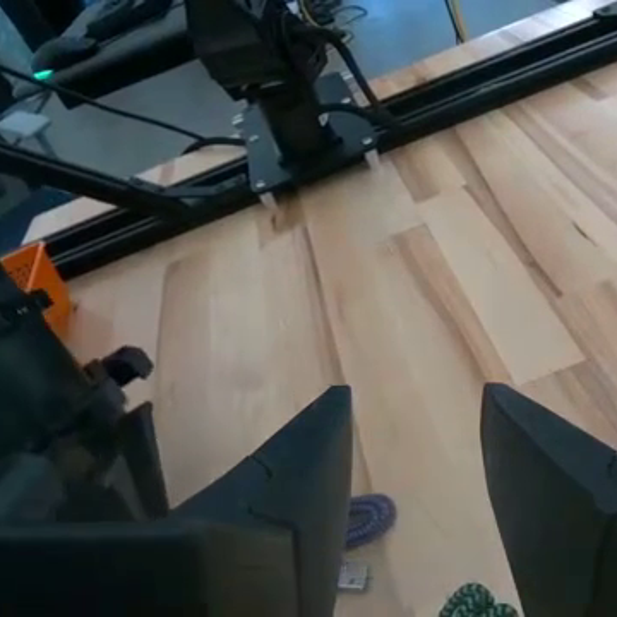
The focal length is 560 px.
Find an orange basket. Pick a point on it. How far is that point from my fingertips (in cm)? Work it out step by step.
Where the fingertips would meet: pixel (424, 408), depth ≈ 10.9 cm
Orange basket: pixel (28, 266), depth ≈ 48.9 cm
Forward = object depth - fingertip depth = 48.9 - 10.9 = 38.0 cm
Right of the fingertips ≈ -31.3 cm
Down from the fingertips ≈ -6.0 cm
Straight-line distance = √(forward² + right² + down²) = √(38.0² + (-31.3)² + (-6.0)²) = 49.6 cm
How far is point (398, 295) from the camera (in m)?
0.389
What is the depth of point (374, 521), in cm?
27.6
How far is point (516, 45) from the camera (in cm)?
58.9
